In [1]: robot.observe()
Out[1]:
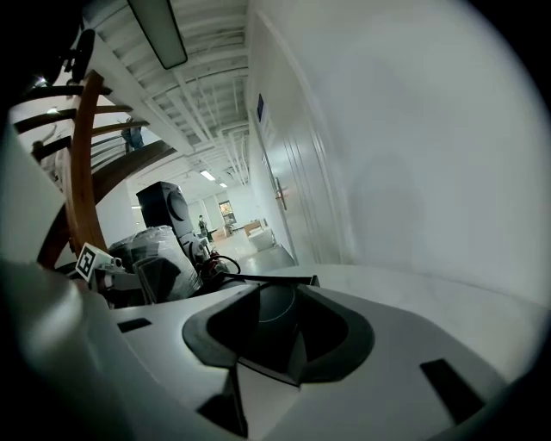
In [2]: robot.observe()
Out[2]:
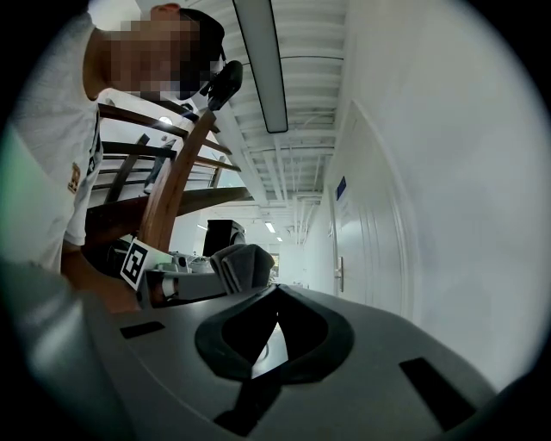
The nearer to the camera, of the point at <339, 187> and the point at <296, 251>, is the point at <339, 187>.
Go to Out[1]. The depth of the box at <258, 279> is 24.2 centimeters.
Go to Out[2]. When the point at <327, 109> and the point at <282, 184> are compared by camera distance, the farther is the point at <282, 184>.
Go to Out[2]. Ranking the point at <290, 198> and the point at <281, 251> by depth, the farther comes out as the point at <281, 251>.
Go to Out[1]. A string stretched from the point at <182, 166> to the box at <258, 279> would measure 375.8 centimeters.
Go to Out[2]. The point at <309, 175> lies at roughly 222.9 centimeters from the camera.
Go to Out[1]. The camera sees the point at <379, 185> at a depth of 27.8 centimeters.
